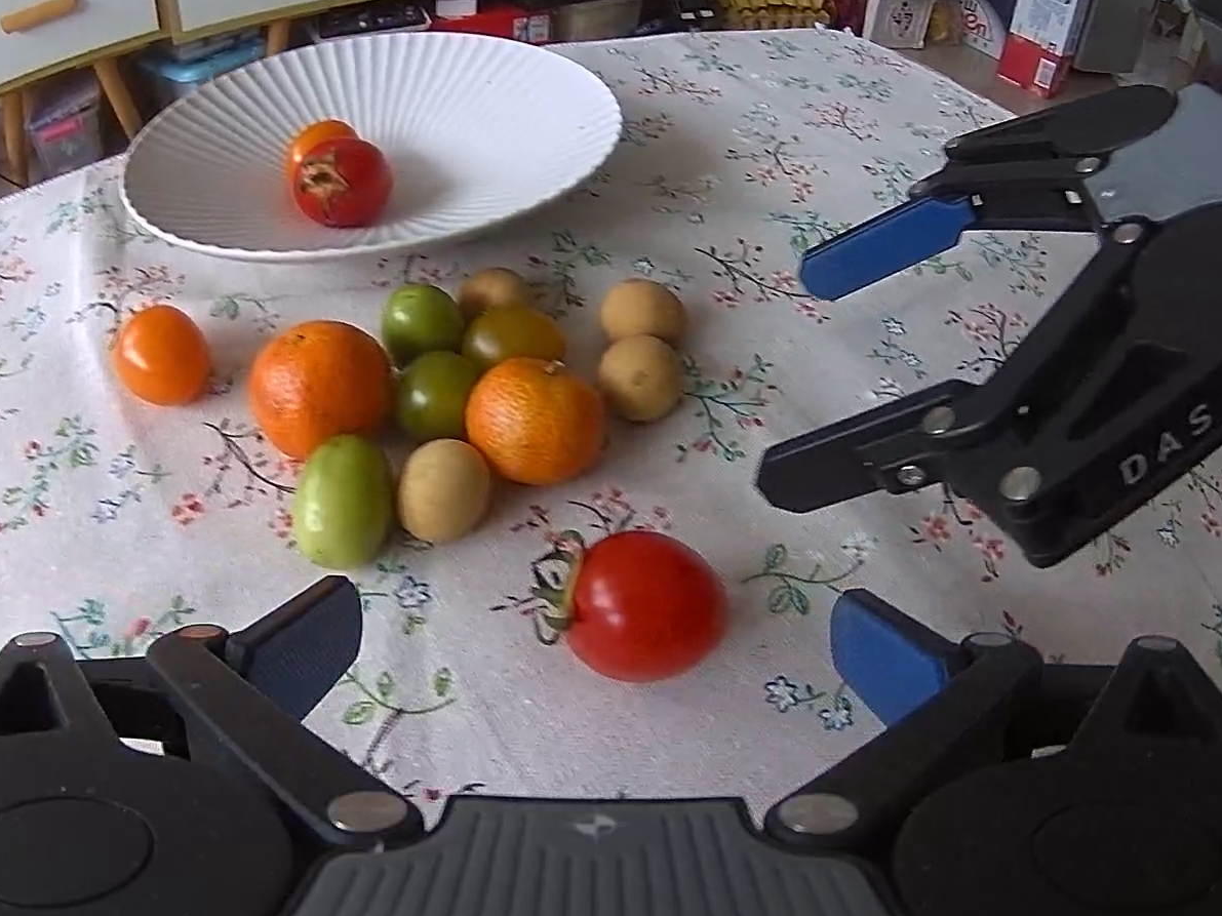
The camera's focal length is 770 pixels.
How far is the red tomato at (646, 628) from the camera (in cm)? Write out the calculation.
Physical span ≈ 3.2 cm
Opposite edges: (639, 682), (660, 534)
Apparent span = √((660 - 639)² + (682 - 534)²) = 149 px
Depth = focal length × physical span / apparent span = 770 × 3.2 / 149 = 16.5 cm
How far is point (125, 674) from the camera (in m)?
0.080
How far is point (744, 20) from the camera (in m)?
1.406
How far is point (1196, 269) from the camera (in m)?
0.109
